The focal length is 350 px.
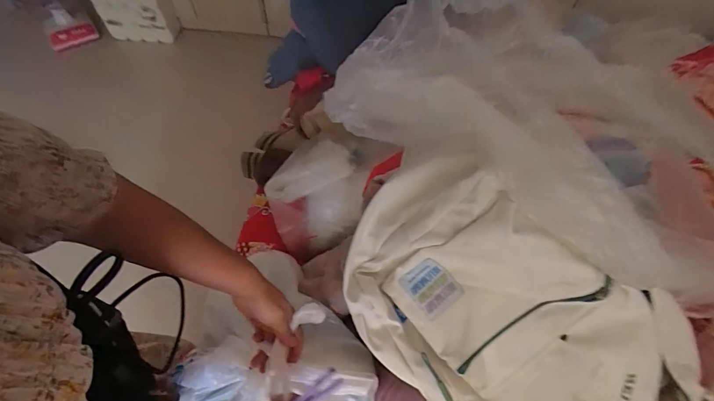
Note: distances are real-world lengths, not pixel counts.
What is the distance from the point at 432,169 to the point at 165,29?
8.104 feet

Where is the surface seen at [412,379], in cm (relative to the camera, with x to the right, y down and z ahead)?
(6.9, 22.0, 43.3)

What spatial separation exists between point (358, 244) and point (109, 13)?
2653 millimetres

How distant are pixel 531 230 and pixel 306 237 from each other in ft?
1.526

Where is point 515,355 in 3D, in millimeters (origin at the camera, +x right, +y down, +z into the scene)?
(181, 177, 404)

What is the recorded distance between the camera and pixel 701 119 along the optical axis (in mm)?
923

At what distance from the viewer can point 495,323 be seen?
411 millimetres

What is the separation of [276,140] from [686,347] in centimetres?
82.3

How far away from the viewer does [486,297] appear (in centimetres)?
42.0

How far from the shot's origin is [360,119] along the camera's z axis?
46.3cm

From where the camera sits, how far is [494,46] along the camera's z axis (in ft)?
1.206

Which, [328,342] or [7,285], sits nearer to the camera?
[7,285]

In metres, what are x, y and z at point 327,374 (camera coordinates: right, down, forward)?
(-0.035, 0.202, 0.412)

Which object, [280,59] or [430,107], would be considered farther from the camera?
[280,59]

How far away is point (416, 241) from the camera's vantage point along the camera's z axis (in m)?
0.414

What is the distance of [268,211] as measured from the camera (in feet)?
2.792

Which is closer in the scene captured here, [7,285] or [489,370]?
[7,285]

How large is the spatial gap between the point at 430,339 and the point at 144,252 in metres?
0.355

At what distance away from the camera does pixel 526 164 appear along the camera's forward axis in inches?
12.51

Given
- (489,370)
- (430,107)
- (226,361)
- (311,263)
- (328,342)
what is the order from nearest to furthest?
(430,107) < (489,370) < (226,361) < (328,342) < (311,263)

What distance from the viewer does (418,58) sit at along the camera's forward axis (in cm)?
33.7

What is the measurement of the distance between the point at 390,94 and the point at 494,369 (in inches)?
12.96

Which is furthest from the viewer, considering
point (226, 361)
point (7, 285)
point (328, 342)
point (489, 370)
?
point (328, 342)
